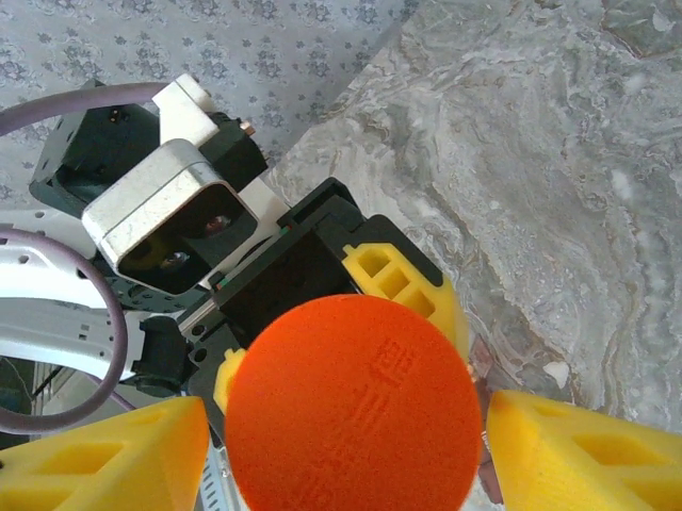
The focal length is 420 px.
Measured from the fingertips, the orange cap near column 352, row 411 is 19 millimetres away.
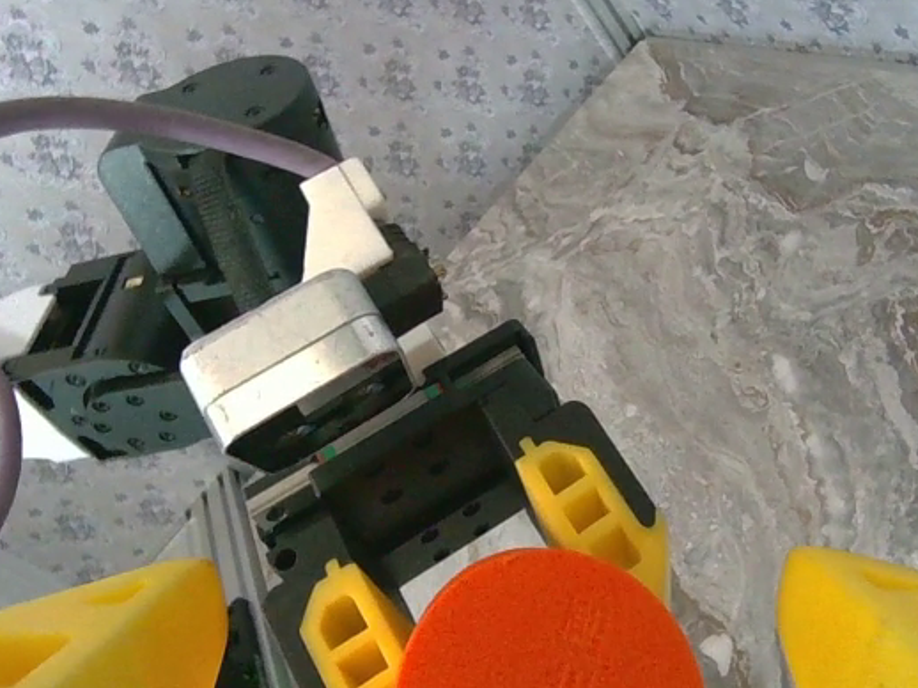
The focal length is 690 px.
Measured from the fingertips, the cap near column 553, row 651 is 23 millimetres away.
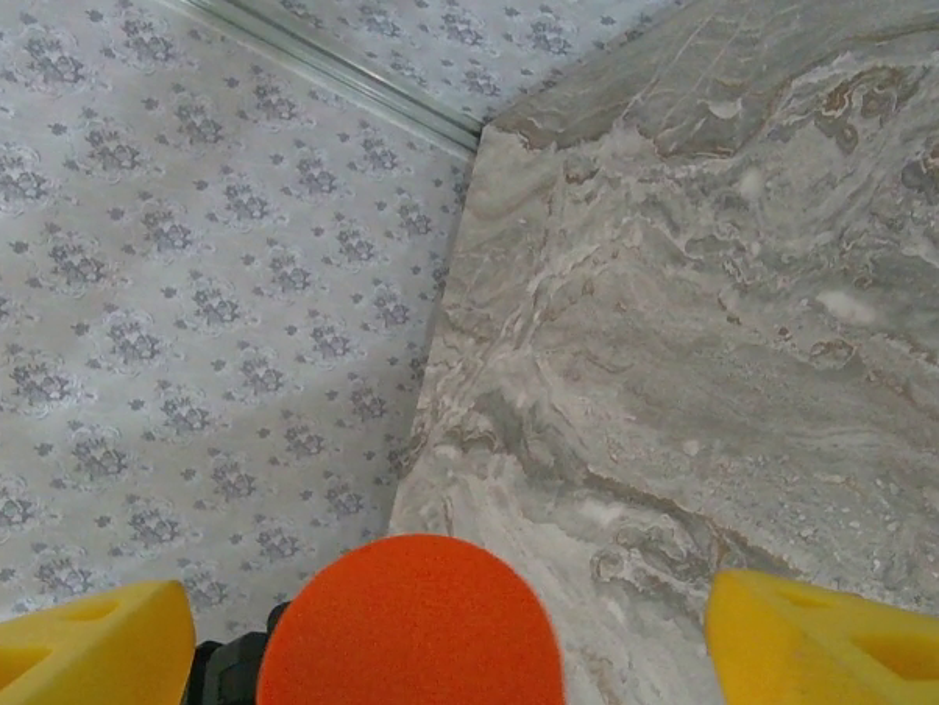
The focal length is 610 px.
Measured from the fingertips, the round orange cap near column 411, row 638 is 14 millimetres away.
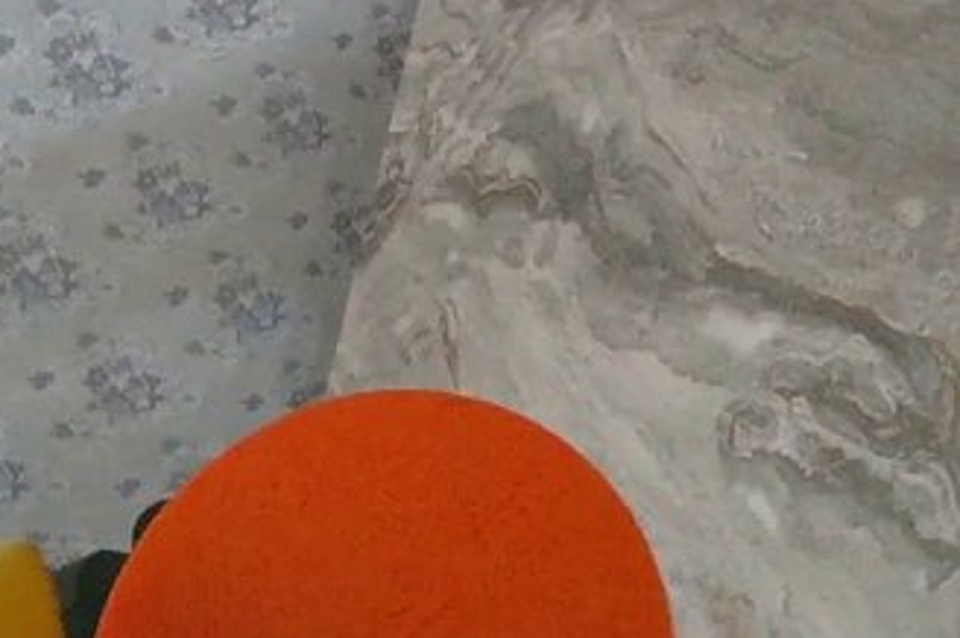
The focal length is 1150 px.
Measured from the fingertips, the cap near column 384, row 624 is 12 millimetres away.
